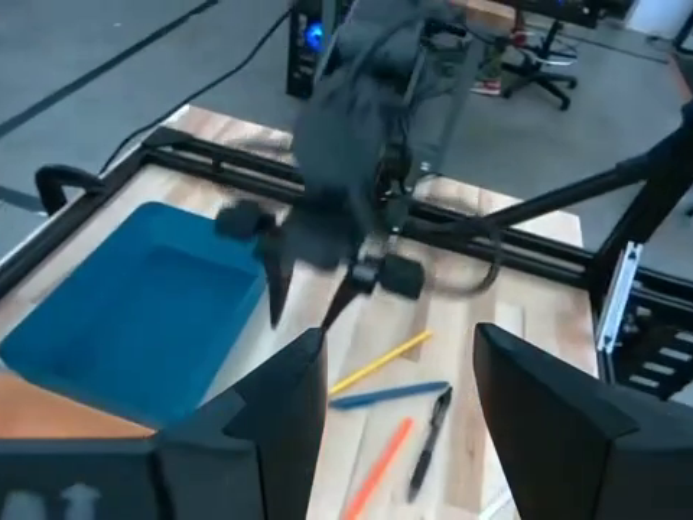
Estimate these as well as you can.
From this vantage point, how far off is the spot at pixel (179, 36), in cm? 291.9 cm.
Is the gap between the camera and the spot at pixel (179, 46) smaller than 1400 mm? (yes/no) No.
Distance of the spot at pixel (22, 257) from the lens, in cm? 57.9 cm.
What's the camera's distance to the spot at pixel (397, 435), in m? 0.500 m.
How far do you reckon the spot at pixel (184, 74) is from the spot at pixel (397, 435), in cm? 261.9 cm.
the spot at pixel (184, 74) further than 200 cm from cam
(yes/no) Yes.
